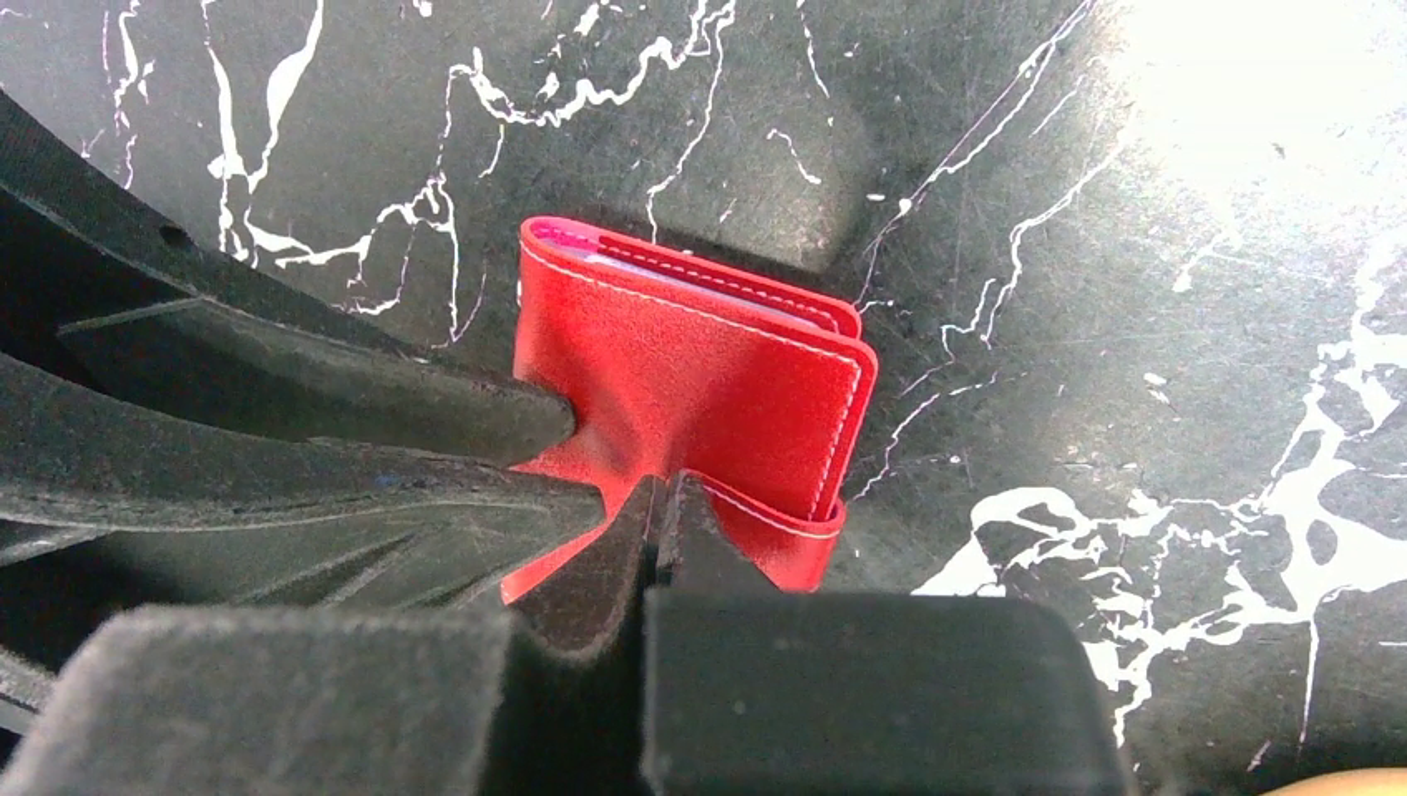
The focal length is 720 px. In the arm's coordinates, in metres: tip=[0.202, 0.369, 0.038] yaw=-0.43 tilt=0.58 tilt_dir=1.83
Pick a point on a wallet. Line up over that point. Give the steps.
Wallet: pixel (710, 365)
Going straight down, the gripper lands at: (707, 442)
Offset right in the image ≈ 0.007 m
Offset up in the image ≈ 0.025 m
Image right, in the arm's axes = (cos(yaw), sin(yaw)) = (cos(-0.43), sin(-0.43)) = (0.909, -0.417)
Image up, in the arm's axes = (-sin(yaw), cos(yaw)) = (0.417, 0.909)
Move = offset right * image right + offset up * image up = 0.007 * (0.909, -0.417) + 0.025 * (0.417, 0.909) = (0.017, 0.020) m
Goal = tip + move = (0.202, 0.369) + (0.017, 0.020) = (0.219, 0.389) m
Length of the move = sqrt(0.017^2 + 0.020^2) = 0.026 m
Already lined up (within 0.02 m)? 0.026 >= 0.02, so no
